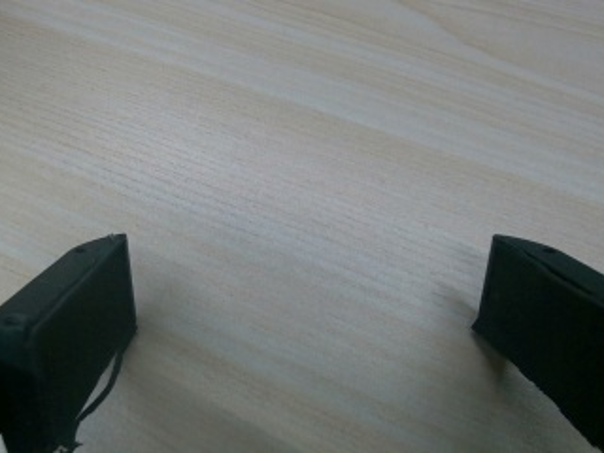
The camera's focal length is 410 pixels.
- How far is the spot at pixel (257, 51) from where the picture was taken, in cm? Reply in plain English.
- The distance from the camera to the spot at pixel (257, 51) is 14.8 centimetres.
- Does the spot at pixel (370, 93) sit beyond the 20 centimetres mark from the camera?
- no
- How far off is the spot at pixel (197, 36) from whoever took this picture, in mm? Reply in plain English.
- The estimated depth of the spot at pixel (197, 36) from the camera is 151 millimetres.
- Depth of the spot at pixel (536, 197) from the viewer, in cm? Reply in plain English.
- In this image, the depth of the spot at pixel (536, 197) is roughly 12.6 centimetres.
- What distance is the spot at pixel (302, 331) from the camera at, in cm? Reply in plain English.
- From the viewpoint of this photo, the spot at pixel (302, 331) is 10.2 centimetres away.
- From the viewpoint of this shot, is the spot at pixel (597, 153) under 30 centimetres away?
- yes
